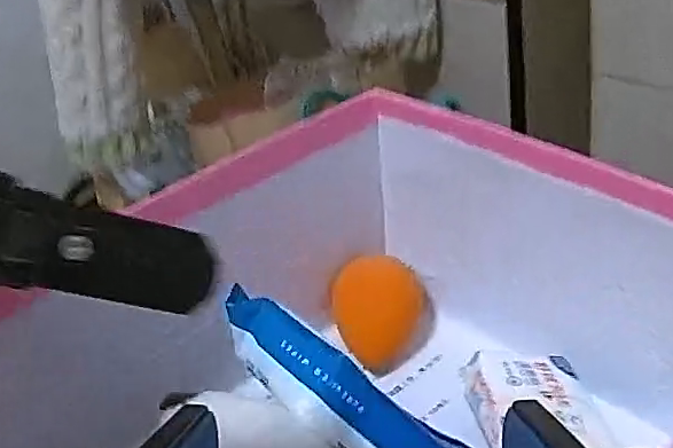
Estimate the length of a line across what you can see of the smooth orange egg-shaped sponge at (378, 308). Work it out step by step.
True size ≈ 4.8 cm
Edge pixels: (339, 269), (414, 344)
Size in the image = √((414 − 339)² + (344 − 269)²) = 106 px
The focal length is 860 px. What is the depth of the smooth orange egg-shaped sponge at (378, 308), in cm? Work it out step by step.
Depth = focal length × true size / size in the image = 860 × 4.8 / 106 = 38.9 cm
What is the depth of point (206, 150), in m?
1.175
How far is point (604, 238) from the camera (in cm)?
31.4
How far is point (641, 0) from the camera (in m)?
0.947
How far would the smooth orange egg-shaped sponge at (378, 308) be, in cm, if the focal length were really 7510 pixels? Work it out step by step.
Depth = focal length × true size / size in the image = 7510 × 4.8 / 106 = 340.1 cm
